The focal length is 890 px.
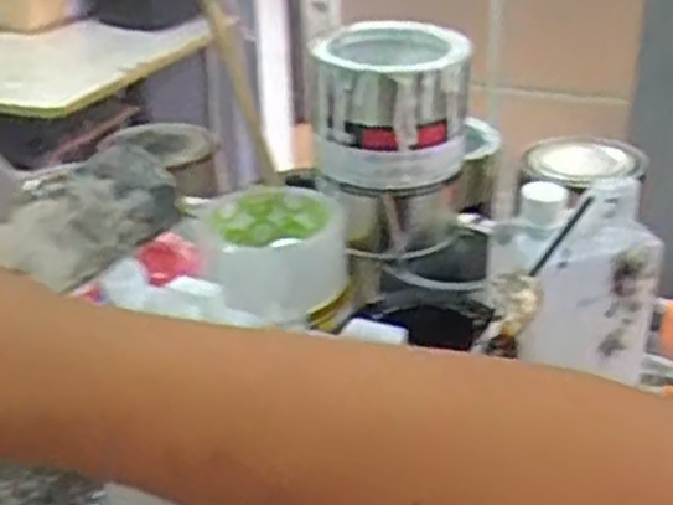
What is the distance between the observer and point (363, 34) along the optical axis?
62.7 cm

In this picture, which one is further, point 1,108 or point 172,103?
point 172,103

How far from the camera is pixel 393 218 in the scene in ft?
1.991

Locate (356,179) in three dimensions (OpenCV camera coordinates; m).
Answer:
(0.013, -0.049, 0.596)

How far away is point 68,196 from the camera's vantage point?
323 mm

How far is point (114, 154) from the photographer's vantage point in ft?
1.129

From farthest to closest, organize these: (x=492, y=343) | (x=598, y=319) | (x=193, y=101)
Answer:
(x=193, y=101) → (x=598, y=319) → (x=492, y=343)

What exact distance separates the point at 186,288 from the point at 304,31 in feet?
5.834

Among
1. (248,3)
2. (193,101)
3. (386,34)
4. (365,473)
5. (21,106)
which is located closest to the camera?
(365,473)

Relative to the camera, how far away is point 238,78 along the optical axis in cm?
71.9

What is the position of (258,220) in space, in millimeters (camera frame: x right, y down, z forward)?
(-53, -22, 605)

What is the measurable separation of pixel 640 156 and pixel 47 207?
559 mm

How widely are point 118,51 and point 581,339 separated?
1.282m

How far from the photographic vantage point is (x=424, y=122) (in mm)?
578

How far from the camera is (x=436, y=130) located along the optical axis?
1.918 feet

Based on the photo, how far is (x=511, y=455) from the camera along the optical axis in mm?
263

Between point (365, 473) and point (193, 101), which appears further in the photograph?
point (193, 101)

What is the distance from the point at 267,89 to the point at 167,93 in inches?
17.25

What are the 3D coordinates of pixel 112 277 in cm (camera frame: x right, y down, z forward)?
(-12.1, 1.3, 48.7)

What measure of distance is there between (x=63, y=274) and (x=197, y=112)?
1590 millimetres

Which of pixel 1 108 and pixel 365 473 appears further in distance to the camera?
pixel 1 108

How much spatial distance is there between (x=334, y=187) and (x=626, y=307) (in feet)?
0.686

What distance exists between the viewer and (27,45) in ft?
5.820
